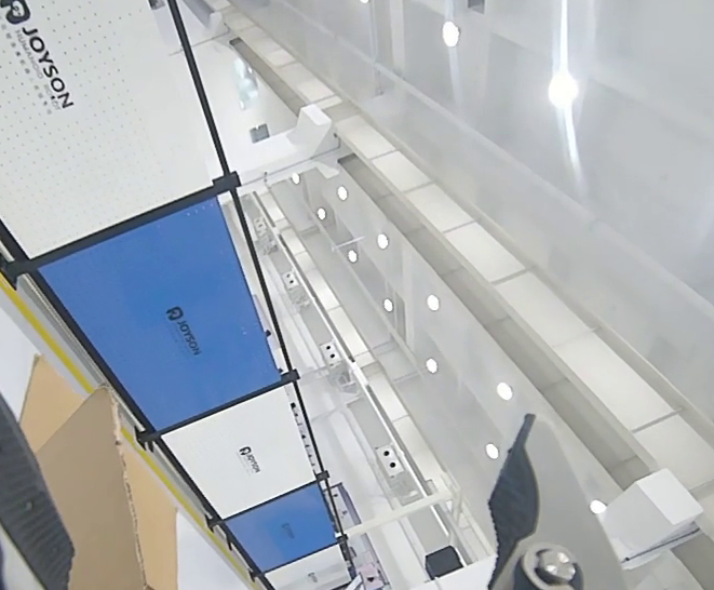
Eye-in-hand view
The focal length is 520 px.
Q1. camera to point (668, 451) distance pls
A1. 5459 millimeters.

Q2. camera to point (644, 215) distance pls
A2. 5526 millimeters.

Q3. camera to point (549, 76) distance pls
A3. 5883 millimeters.

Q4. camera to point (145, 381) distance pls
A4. 2932 millimeters.

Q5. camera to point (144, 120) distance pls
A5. 2169 millimeters.

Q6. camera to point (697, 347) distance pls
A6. 5458 millimeters.

